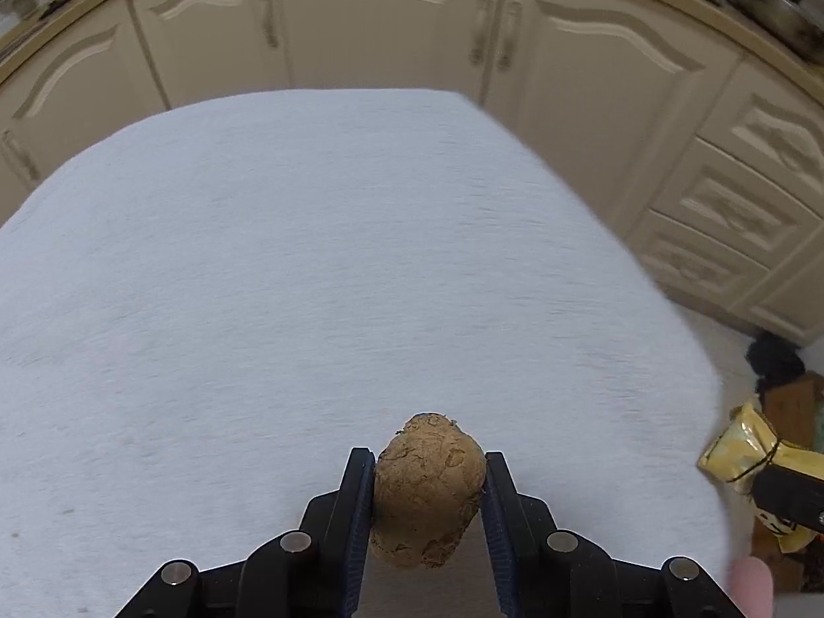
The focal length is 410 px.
<question>if the fingers only open to 1 centimeter, is the brown paper ball too wide for them?
Options: No | Yes</question>
<answer>Yes</answer>
<question>The brown paper ball stays where it is. Does the gold wrapper need to be moved left or right to reach it?
Options: left | right</question>
<answer>left</answer>
